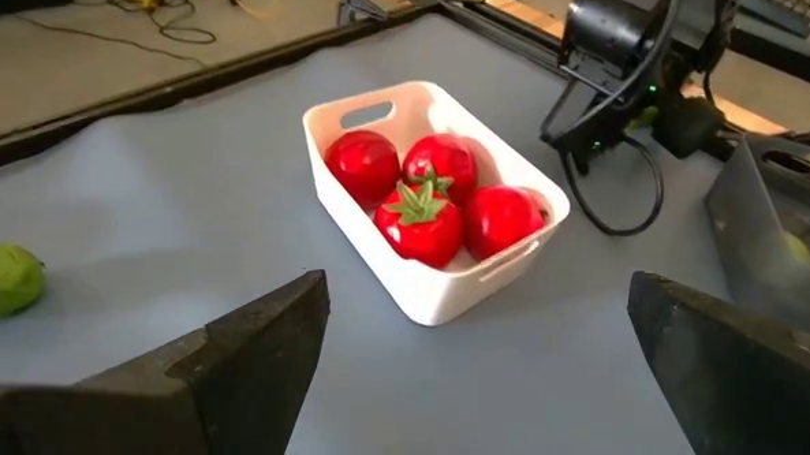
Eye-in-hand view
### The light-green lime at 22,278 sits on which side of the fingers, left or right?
left

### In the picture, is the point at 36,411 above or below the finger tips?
below

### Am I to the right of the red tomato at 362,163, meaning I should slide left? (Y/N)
Y

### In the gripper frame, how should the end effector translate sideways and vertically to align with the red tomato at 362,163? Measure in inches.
2.9 in to the left, 1.1 in down

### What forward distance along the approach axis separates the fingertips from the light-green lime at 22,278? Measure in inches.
6.0 in

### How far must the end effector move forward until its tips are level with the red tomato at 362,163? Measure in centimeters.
25.5 cm

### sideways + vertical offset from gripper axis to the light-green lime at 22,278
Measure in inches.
11.0 in to the left, 3.1 in down

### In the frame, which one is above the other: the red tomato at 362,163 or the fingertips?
the red tomato at 362,163

